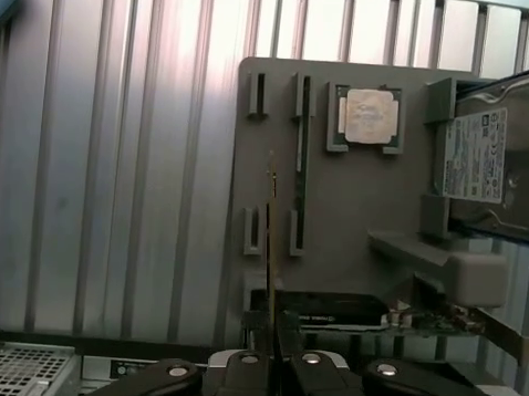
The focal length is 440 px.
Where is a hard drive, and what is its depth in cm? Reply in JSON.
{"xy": [521, 150], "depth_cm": 25.7}
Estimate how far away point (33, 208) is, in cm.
35.2
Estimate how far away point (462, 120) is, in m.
0.32
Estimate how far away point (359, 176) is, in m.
0.36
